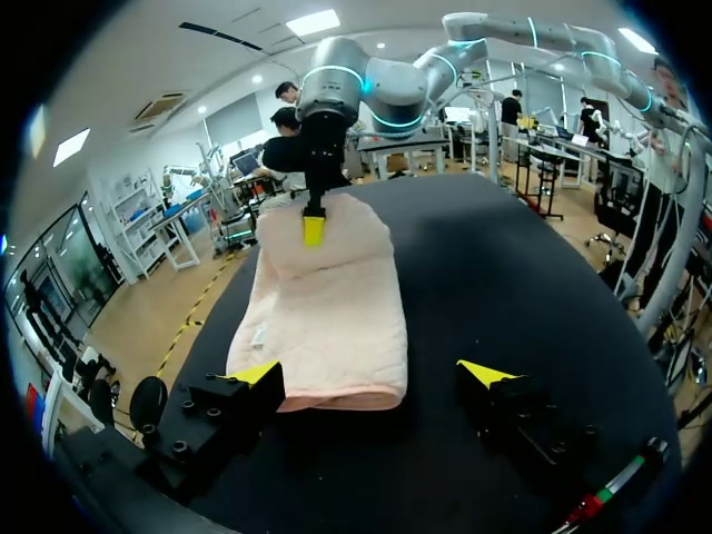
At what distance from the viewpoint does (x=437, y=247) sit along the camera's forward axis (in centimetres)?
38.7

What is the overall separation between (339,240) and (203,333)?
27.1cm

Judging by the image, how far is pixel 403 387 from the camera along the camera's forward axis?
0.176m

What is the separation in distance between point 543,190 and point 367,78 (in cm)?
296.4

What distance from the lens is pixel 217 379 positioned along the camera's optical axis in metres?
0.072

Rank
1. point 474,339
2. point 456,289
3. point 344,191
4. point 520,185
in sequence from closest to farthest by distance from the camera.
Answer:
point 474,339 < point 456,289 < point 344,191 < point 520,185

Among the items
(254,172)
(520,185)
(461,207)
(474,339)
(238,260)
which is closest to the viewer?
(474,339)

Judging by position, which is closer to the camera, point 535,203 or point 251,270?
point 251,270

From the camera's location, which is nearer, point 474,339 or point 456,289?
point 474,339

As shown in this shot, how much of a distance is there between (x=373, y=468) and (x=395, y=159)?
3494 mm

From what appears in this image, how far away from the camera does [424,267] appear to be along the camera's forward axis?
350 millimetres

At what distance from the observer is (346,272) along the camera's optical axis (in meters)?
0.318

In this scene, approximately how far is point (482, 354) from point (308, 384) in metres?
0.176

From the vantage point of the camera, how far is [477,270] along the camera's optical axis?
32.2cm

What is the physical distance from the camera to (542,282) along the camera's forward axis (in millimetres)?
275

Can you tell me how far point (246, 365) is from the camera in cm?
23.1

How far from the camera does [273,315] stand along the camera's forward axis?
0.285 meters

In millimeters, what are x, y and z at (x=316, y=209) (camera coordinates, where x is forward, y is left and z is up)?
(252, 55, 73)

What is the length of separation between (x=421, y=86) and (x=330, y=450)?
1.488ft

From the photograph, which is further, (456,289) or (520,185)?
(520,185)

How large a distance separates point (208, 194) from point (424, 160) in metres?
3.435

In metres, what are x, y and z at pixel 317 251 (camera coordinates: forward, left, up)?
(0.322, 0.066, 0.032)

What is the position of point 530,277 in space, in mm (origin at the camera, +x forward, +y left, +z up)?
(288, -243, -3)
